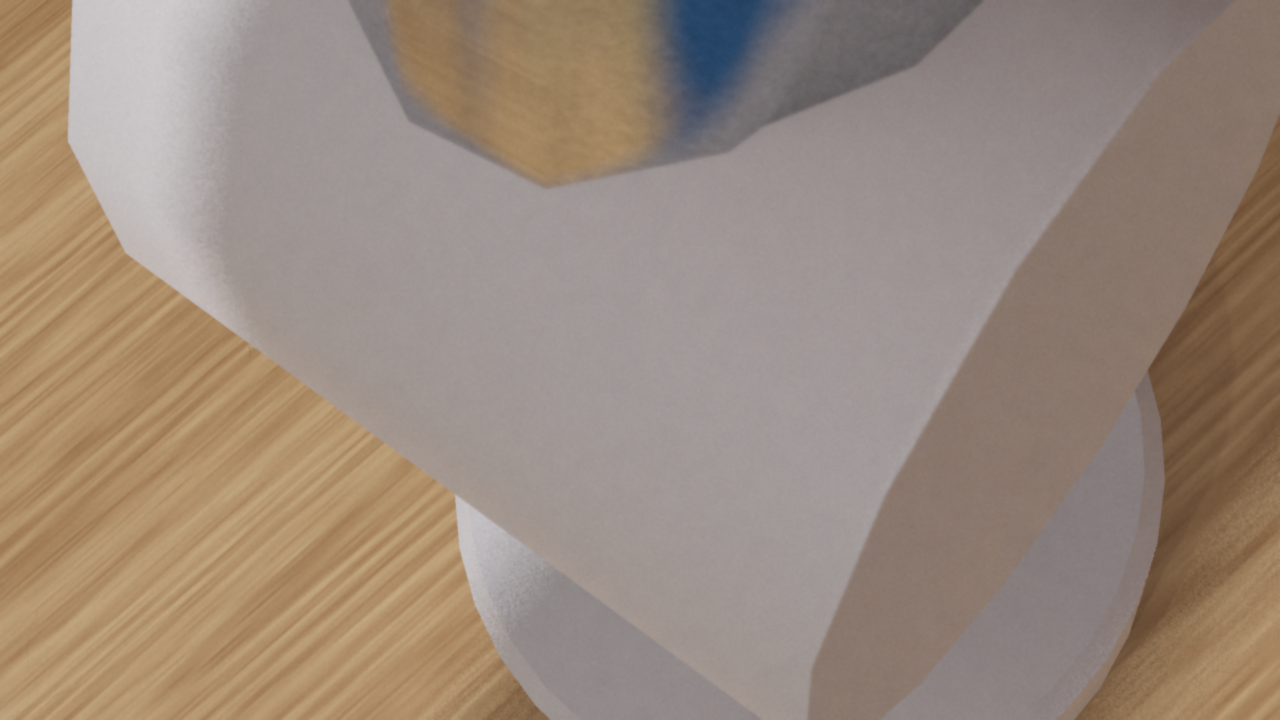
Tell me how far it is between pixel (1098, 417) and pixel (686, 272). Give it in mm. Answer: About 94 mm
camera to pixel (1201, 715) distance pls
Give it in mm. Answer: About 338 mm
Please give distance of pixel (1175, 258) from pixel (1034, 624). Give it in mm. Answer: About 114 mm
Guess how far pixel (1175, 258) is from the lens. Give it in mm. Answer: About 221 mm
